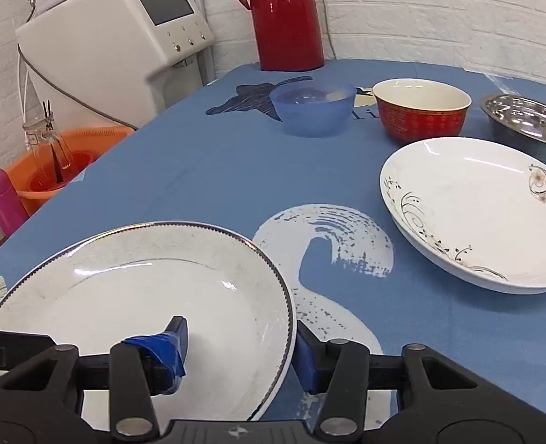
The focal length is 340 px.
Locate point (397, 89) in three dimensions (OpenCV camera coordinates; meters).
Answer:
(0.147, -0.153, 0.369)

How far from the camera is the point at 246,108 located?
1.637ft

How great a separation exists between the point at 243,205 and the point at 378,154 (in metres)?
0.150

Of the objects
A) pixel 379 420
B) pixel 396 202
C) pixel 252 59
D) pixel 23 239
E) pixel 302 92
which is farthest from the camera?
pixel 252 59

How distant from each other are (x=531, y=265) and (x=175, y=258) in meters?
0.238

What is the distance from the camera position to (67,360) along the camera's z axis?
0.073 metres

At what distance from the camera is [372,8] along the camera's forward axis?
0.630 meters

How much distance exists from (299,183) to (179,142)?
195 millimetres

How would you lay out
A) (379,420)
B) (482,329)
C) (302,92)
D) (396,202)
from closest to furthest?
(379,420), (482,329), (396,202), (302,92)

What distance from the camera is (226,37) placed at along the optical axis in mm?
772

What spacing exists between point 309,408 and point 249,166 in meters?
0.250

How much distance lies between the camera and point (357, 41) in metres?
0.689

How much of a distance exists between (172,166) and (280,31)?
0.421 meters

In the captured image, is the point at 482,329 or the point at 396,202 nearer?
the point at 482,329

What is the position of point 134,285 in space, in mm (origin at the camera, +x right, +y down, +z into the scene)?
(-77, 35, 181)

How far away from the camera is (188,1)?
0.687 metres

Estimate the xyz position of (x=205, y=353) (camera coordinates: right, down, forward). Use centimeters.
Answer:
(-2.9, 5.8, 14.4)

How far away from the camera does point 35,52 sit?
0.656m

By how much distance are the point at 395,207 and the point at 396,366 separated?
0.548 feet

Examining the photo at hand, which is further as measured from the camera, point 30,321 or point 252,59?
point 252,59

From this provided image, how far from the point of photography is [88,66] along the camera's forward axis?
65.1 centimetres

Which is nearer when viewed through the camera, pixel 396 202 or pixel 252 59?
pixel 396 202

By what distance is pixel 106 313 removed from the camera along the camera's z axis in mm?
167
